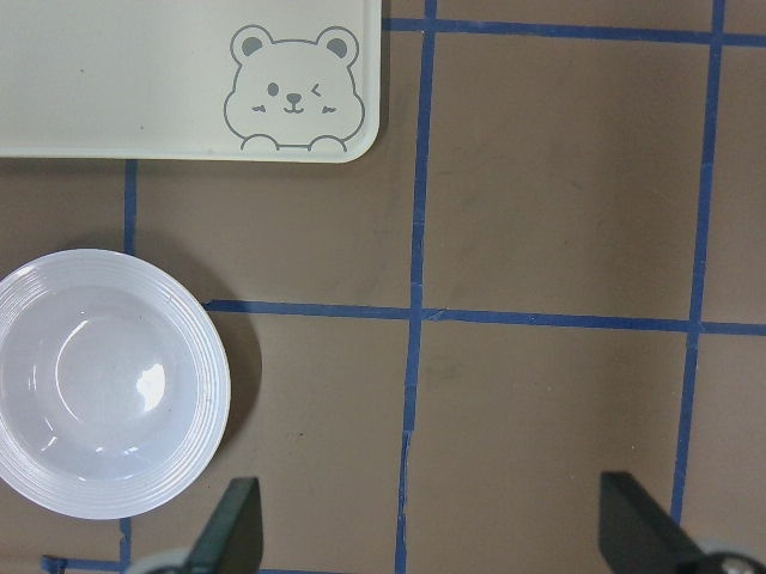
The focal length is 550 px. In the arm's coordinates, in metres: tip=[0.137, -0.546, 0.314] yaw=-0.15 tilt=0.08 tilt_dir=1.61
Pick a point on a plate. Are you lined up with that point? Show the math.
Plate: pixel (115, 367)
Going straight down, the gripper lands at: (407, 348)
Gap right in the image: about -0.251 m
Gap up in the image: about -0.011 m
Image right, in the arm's axes = (cos(yaw), sin(yaw)) = (cos(-0.15), sin(-0.15)) = (0.989, -0.149)
Image up, in the arm's axes = (-sin(yaw), cos(yaw)) = (0.149, 0.989)
Move = gap right * image right + gap up * image up = -0.251 * (0.989, -0.149) + (-0.011) * (0.149, 0.989) = (-0.250, 0.027) m
Goal = tip + move = (0.137, -0.546) + (-0.250, 0.027) = (-0.113, -0.519) m
Distance to move = sqrt((-0.250)^2 + 0.027^2) = 0.251 m
Lined up (within 0.02 m)? 0.251 >= 0.02, so no
